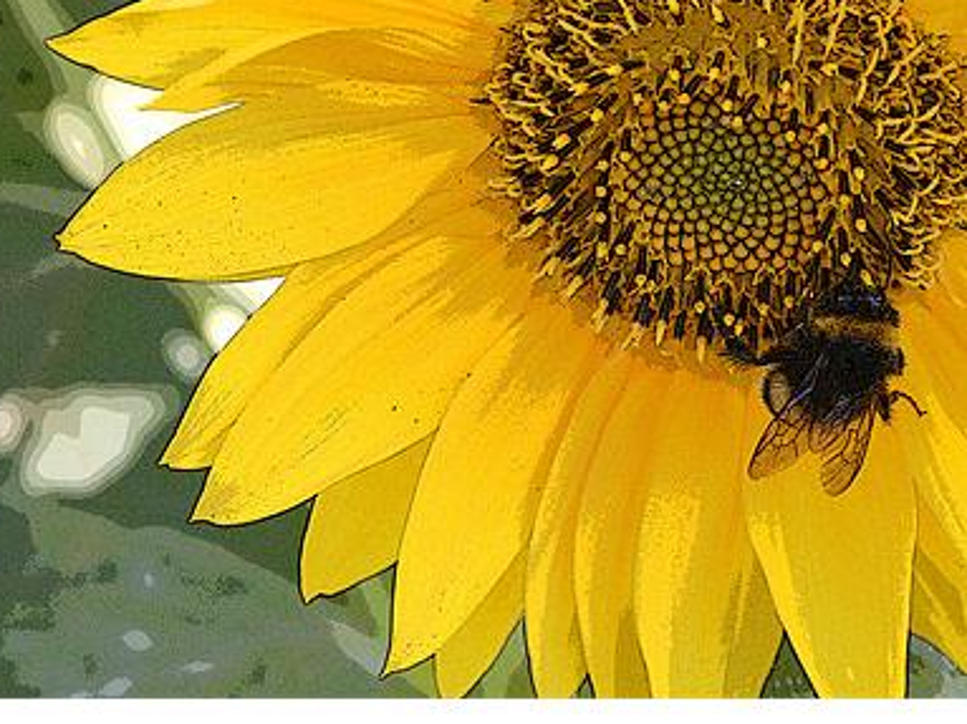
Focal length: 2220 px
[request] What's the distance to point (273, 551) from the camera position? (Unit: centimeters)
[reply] 23.1
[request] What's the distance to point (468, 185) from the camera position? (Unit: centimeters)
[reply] 22.1
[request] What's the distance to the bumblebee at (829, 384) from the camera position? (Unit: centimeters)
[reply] 22.0
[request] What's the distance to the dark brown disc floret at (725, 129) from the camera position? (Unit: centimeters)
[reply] 21.7
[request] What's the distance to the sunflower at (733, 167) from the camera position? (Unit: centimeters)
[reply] 21.7
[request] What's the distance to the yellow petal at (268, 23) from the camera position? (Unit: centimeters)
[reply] 21.4
